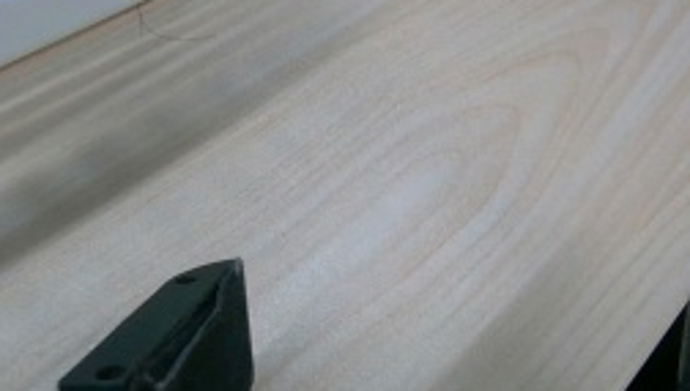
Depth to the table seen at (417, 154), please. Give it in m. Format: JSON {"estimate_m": 0.142}
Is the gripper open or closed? It is open.
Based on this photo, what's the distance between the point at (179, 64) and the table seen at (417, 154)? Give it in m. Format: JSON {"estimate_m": 0.061}
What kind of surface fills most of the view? It is a pale surface with a wood-grain pattern.
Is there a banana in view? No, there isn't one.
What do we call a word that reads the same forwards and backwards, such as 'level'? It is called a palindrome.
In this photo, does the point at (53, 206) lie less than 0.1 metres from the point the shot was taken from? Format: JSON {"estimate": false}
